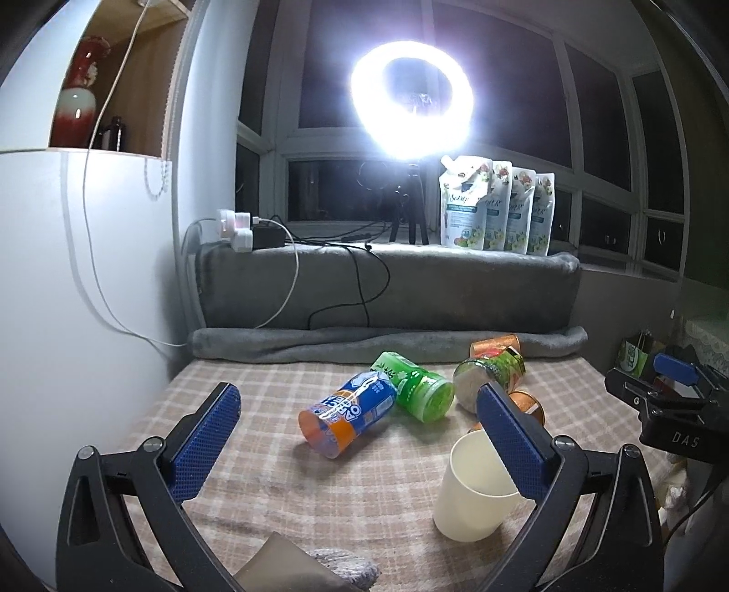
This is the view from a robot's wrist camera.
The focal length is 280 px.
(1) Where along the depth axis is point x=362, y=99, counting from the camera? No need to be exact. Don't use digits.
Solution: Forty-five centimetres.
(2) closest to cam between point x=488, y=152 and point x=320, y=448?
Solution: Point x=320, y=448.
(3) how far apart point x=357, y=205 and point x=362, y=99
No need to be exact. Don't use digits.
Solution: Seventy-six centimetres.
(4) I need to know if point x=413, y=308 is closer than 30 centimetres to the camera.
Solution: No.
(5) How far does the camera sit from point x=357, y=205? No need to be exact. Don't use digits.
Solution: One hundred twenty-one centimetres.
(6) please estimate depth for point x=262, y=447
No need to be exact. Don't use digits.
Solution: Twenty-nine centimetres.
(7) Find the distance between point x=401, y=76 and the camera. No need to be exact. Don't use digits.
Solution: Forty-eight centimetres.
